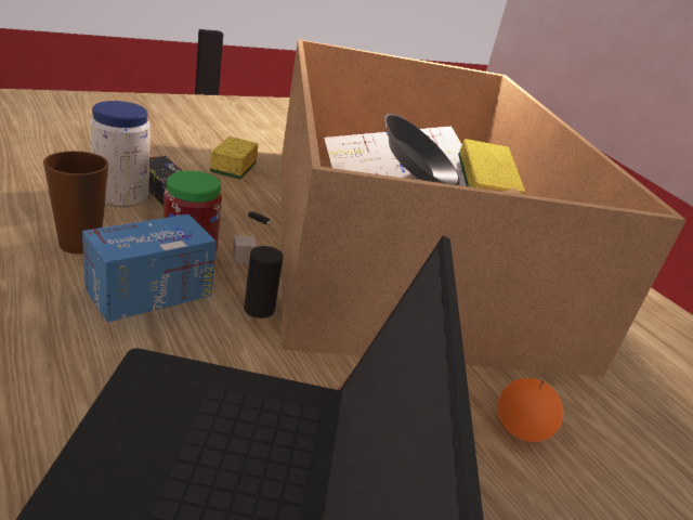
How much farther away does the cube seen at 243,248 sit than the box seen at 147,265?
147 millimetres
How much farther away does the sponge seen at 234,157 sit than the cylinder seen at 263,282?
336 millimetres
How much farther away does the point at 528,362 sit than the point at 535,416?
132 millimetres
